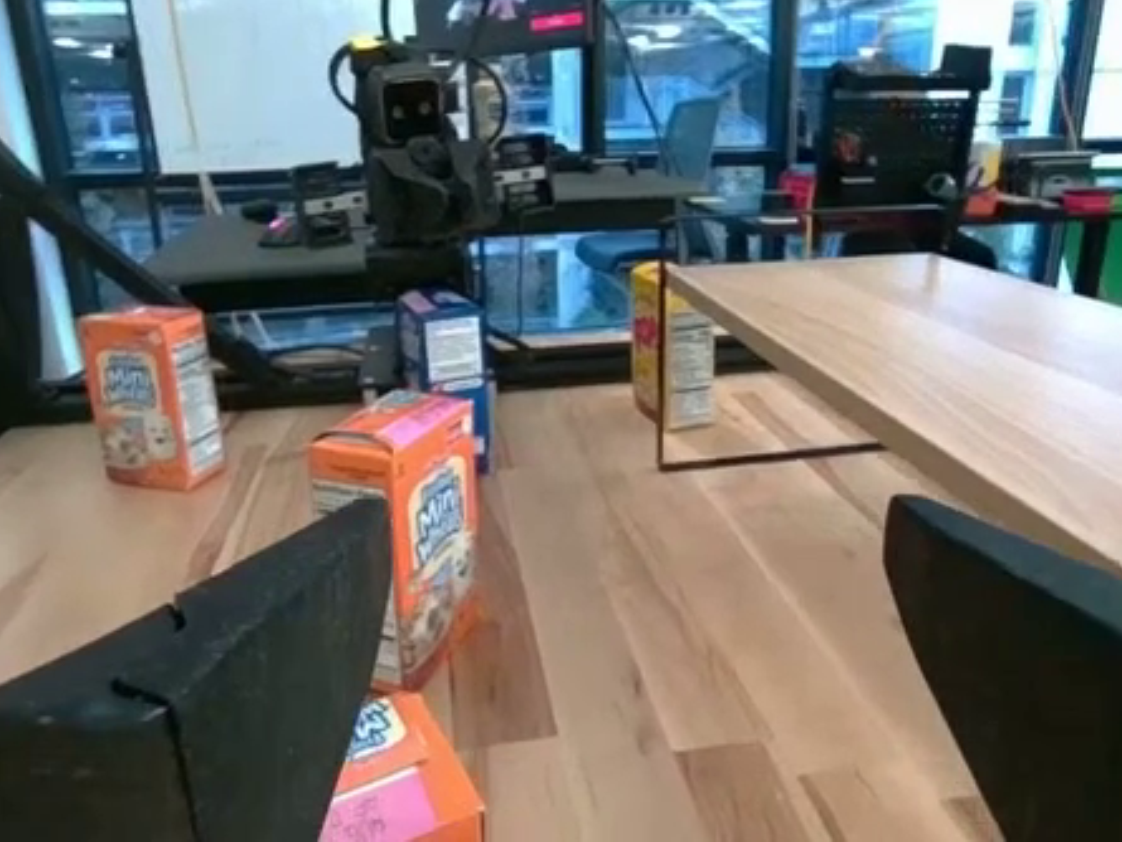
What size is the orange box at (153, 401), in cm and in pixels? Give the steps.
Physical size ~ 12.6 cm
Endpoints: (138, 308), (168, 487)
Size in pixels = sqrt((168 - 138)**2 + (487 - 308)**2) = 181 px
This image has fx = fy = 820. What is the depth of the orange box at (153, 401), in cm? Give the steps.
Distance = focal length * physical size / size in pixels = 820 * 12.6 / 181 = 57.1 cm
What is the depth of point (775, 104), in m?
3.665
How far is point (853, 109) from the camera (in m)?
2.255
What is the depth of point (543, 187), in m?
0.606
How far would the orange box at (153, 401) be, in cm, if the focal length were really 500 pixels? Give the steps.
Distance = focal length * physical size / size in pixels = 500 * 12.6 / 181 = 34.8 cm
